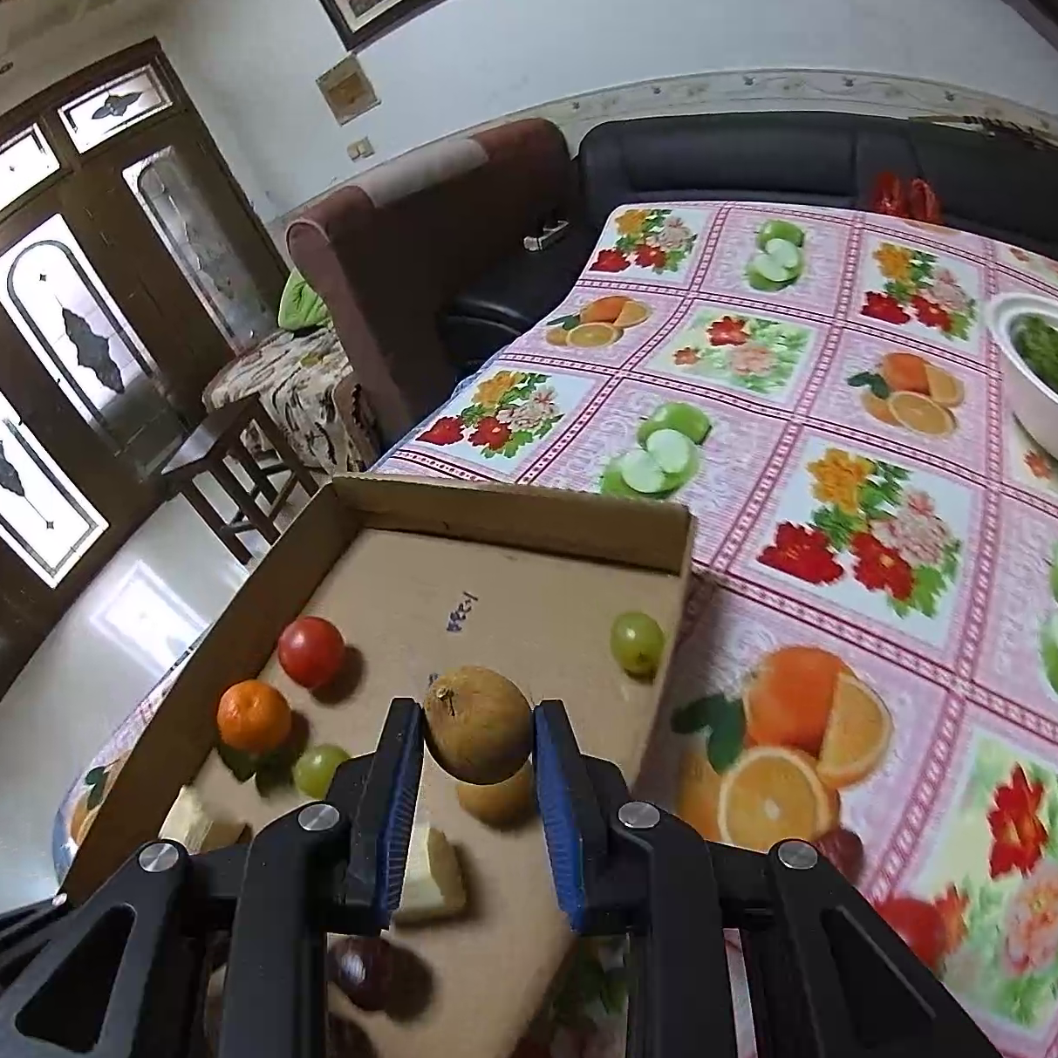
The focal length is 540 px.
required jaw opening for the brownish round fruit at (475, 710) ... 2.3 centimetres
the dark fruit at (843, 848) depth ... 12.1 centimetres
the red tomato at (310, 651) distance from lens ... 23.1 centimetres
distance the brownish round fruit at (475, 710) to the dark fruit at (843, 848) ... 12.6 centimetres
